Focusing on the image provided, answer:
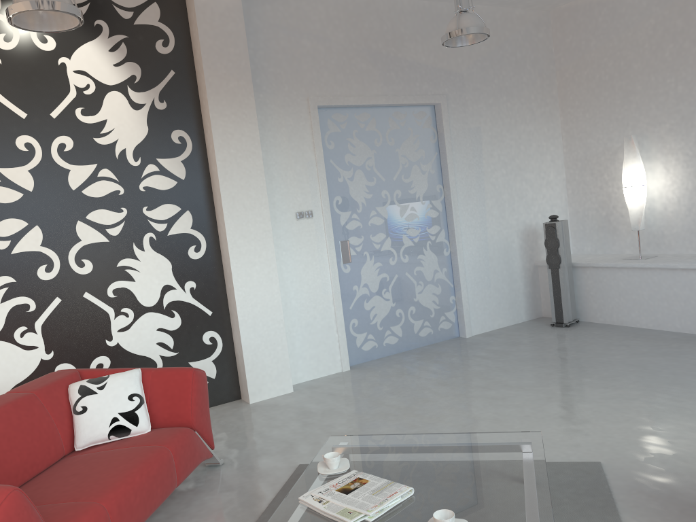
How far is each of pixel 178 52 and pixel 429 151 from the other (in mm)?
2679

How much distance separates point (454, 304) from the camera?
6453 millimetres

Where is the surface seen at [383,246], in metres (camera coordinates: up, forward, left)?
(0.15, 5.99, -0.35)

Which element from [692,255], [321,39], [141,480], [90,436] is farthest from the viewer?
[692,255]

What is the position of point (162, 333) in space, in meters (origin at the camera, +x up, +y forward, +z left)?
(-0.58, 4.84, 1.49)

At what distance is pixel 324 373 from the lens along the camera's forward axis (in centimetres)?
558

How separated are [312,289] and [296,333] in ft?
1.39

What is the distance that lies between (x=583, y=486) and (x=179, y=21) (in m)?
4.40

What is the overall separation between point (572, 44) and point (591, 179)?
1.54 m

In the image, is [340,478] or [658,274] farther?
[658,274]

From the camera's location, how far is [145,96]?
15.6 feet

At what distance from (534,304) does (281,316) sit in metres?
3.25

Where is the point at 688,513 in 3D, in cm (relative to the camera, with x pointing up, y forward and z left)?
(-110, 262, -148)

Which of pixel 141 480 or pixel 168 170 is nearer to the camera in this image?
pixel 141 480

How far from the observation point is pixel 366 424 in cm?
419

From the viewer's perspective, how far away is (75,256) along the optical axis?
4512 mm

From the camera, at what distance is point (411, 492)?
2490 millimetres

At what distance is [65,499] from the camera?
262 centimetres

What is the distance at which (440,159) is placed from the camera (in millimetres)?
6338

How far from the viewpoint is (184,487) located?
3525 mm

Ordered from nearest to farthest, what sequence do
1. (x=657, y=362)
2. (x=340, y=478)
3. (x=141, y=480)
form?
(x=340, y=478), (x=141, y=480), (x=657, y=362)

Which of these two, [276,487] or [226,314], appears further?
[226,314]

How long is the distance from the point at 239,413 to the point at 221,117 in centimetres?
238
